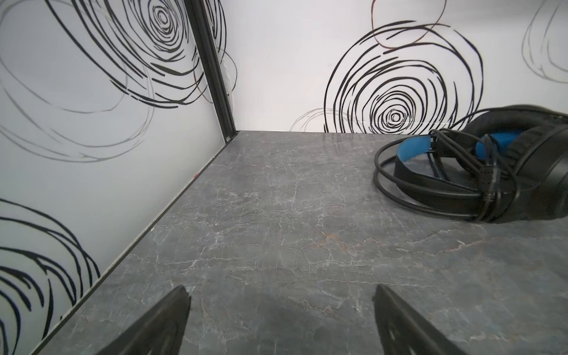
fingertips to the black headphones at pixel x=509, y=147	12.4 in.
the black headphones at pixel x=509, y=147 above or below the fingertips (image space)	Above.
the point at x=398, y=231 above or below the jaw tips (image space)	Above.
